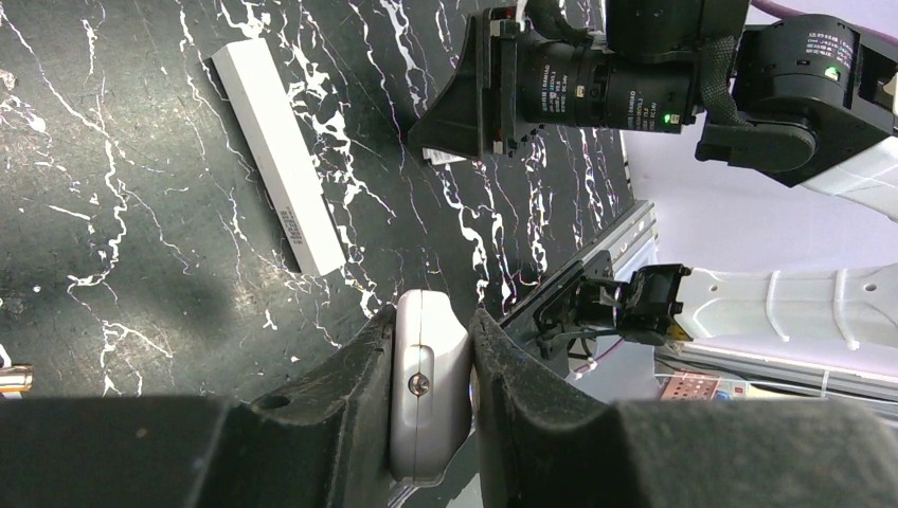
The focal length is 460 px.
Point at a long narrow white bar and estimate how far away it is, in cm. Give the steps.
Position in the image: (245, 62)
Edge pixels: (235, 42), (330, 271)
Apparent size = sqrt((330 - 235)**2 + (271 - 42)**2) = 248 px
True size ~ 15.0 cm
Distance from the camera = focal length * true size / apparent size = 460 * 15.0 / 248 = 27.8 cm
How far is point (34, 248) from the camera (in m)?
0.23
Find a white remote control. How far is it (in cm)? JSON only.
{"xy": [431, 348], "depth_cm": 11.2}
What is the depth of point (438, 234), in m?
0.43
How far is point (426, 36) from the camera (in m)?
0.41
